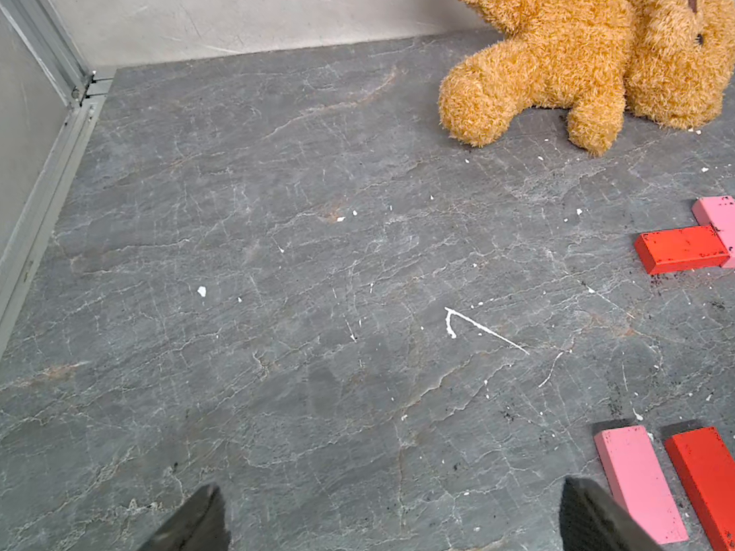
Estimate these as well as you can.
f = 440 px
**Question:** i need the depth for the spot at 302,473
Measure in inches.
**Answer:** 11.3 inches.

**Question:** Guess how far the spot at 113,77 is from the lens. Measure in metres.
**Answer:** 0.574 metres.

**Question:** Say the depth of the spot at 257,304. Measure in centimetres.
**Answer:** 35.8 centimetres.

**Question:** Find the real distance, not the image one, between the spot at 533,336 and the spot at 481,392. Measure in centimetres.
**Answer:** 5.7 centimetres.

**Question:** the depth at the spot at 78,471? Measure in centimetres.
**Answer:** 30.5 centimetres.

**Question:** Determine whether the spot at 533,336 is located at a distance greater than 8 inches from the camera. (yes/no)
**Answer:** Yes.

